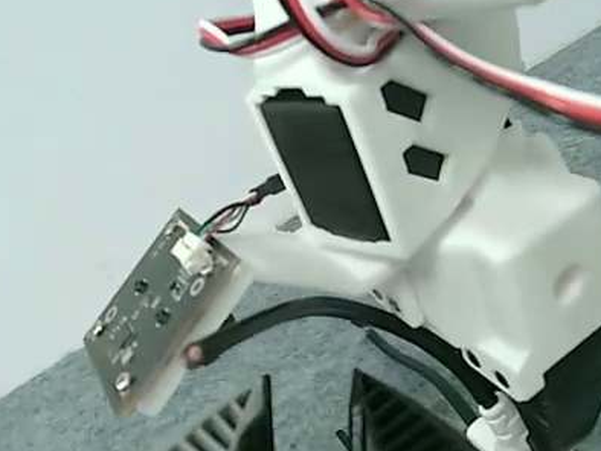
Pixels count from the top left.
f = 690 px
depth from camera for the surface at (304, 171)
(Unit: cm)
approx. 14.5 cm
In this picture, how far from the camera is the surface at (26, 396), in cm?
approx. 43.2 cm
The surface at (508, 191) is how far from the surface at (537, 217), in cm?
approx. 1.0 cm
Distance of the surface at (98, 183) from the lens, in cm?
approx. 43.5 cm
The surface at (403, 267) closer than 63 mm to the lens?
no
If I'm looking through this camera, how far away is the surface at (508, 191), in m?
approx. 0.149 m
